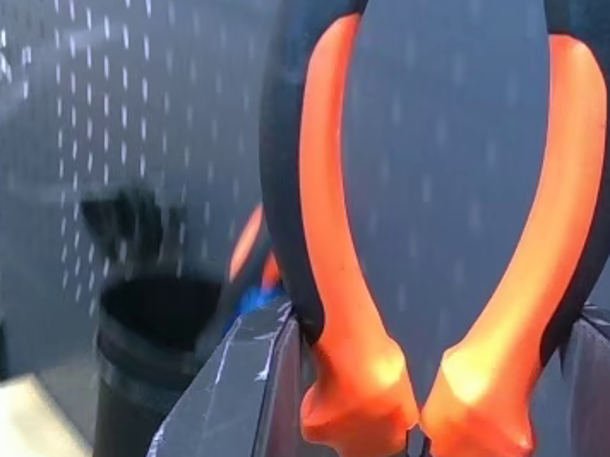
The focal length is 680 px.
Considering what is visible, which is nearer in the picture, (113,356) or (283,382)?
(283,382)

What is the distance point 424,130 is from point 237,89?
0.398 ft

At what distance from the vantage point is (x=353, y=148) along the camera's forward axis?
0.293 metres

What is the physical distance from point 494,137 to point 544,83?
0.086 ft

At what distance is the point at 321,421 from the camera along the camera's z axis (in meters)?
0.125

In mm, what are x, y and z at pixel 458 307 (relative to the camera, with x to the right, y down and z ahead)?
(60, 31, 261)

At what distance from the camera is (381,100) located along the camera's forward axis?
278 mm

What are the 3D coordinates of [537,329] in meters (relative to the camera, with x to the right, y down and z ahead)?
(0.041, 0.018, 0.115)

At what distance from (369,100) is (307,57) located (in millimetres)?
179

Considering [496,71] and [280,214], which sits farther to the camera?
[496,71]

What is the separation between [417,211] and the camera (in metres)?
0.271

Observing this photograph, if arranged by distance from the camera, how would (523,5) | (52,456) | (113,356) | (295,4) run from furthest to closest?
(52,456) → (113,356) → (523,5) → (295,4)

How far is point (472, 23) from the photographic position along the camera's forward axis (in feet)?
0.788

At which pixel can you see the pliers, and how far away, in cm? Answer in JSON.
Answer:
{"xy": [322, 216], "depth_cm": 11.5}

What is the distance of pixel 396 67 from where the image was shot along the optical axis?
0.269m

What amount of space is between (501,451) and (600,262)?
0.039 m

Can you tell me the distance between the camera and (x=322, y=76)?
0.108 metres

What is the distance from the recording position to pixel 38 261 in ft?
1.990
